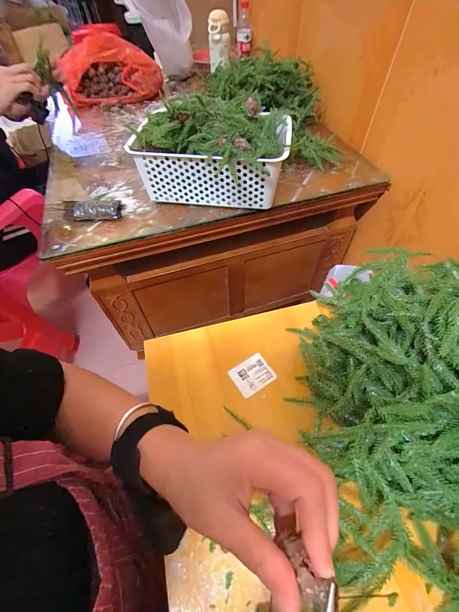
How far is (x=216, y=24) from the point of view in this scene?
41.34 inches

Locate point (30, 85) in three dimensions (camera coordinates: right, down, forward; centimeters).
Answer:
(-40.1, -44.5, 55.4)

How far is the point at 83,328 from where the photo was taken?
139.9cm

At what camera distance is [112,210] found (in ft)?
1.890

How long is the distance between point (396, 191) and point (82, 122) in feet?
3.634

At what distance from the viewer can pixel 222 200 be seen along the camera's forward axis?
0.584m

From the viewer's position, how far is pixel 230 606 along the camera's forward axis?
0.271m

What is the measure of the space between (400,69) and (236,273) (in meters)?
0.569

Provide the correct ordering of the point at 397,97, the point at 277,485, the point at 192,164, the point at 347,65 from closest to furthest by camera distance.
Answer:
the point at 277,485 < the point at 192,164 < the point at 397,97 < the point at 347,65

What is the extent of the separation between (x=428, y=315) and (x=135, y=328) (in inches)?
28.67

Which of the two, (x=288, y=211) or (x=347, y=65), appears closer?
(x=288, y=211)

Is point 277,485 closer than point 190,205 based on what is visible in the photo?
Yes

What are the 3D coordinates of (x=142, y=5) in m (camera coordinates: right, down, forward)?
(-0.320, -1.108, 1.016)

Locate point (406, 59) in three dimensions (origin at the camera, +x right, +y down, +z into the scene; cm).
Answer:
(35.9, -50.0, 55.6)

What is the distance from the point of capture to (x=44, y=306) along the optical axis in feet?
4.250

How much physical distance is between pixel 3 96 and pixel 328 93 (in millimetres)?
1225

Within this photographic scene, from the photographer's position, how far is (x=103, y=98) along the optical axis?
1.006 meters

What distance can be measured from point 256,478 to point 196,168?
0.530 m

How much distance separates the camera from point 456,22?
462mm

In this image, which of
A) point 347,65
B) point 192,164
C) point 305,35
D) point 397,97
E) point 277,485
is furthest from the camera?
point 347,65

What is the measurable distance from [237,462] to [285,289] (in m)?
0.782

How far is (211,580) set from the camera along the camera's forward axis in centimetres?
28.2
